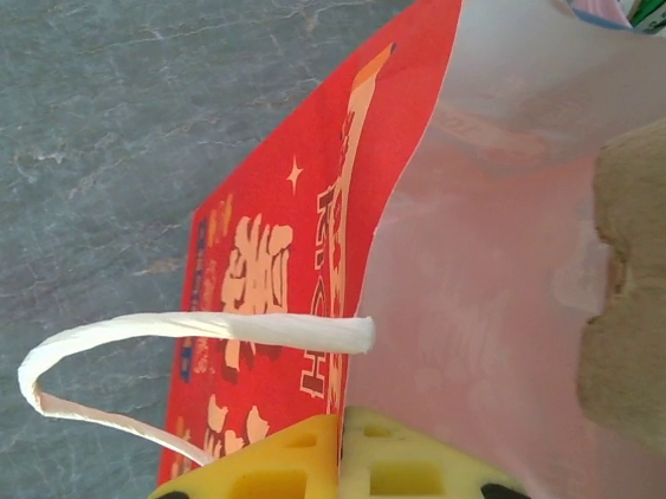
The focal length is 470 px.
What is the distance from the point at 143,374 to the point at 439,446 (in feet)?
1.056

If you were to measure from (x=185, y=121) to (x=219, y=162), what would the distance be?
0.047m

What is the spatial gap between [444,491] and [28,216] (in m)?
0.395

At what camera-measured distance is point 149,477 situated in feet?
1.083

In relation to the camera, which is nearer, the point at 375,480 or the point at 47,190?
the point at 375,480

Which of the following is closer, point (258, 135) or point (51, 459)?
point (51, 459)

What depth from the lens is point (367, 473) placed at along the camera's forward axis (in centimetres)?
6.6

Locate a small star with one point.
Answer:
[295,173]

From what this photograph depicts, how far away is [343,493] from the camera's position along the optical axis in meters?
0.062

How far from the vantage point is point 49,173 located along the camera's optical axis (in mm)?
373

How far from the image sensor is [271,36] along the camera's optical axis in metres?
0.427

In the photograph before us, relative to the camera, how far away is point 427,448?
7.2cm

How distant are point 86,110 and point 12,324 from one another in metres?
0.179

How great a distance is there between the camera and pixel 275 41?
1.398 ft

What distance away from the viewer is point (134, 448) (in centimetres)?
33.3

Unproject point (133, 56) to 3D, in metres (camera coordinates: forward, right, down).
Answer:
(0.406, -0.172, -0.167)

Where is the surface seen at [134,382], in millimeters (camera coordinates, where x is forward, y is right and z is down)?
(344, -147, 99)

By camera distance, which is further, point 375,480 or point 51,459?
point 51,459
